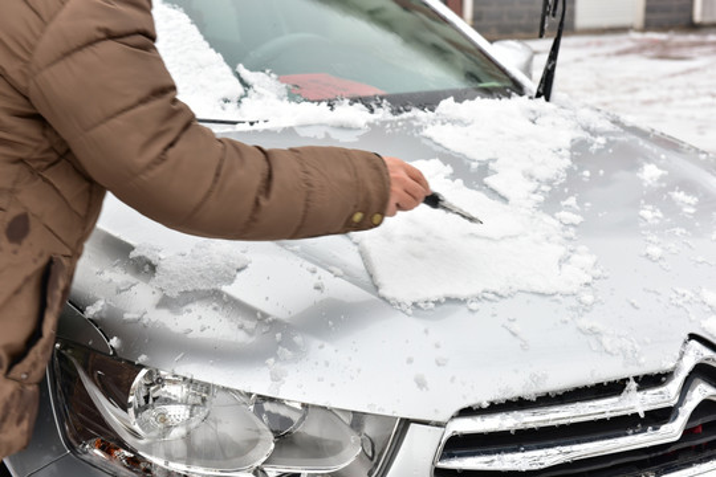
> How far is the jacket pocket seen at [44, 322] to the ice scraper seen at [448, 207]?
2.3 feet
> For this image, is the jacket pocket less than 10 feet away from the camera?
yes
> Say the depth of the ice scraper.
7.0 feet
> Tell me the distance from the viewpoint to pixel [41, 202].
5.7 feet
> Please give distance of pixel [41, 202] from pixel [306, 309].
1.4 feet
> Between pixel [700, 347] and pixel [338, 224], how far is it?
1.9 feet
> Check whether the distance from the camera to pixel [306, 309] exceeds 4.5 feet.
yes
